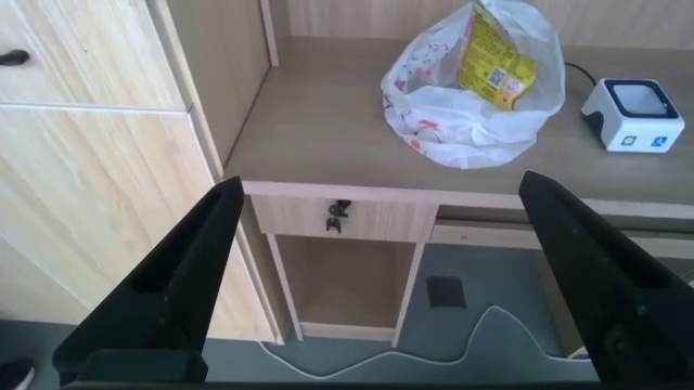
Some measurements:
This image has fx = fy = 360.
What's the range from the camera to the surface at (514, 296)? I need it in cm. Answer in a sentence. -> In camera coordinates, the surface at (514, 296) has a depth of 109.1 cm.
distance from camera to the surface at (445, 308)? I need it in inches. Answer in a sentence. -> The surface at (445, 308) lies at roughly 41.9 in from the camera.
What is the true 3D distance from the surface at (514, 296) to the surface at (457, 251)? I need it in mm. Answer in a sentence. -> The Euclidean distance from the surface at (514, 296) to the surface at (457, 251) measures 213 mm.
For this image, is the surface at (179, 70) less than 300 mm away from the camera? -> no
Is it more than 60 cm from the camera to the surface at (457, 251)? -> yes
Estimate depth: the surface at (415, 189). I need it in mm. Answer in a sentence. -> Along the camera's viewing axis, the surface at (415, 189) is 486 mm out.
